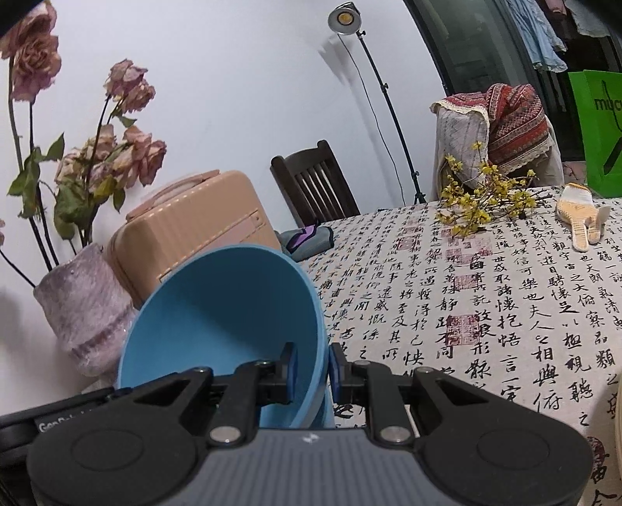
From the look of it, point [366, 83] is 144.1 centimeters from the camera.
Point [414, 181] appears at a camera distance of 166.6 centimeters.
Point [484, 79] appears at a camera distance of 131.7 centimeters.
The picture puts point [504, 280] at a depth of 31.6 centimeters.
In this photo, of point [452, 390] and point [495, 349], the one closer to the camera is point [452, 390].
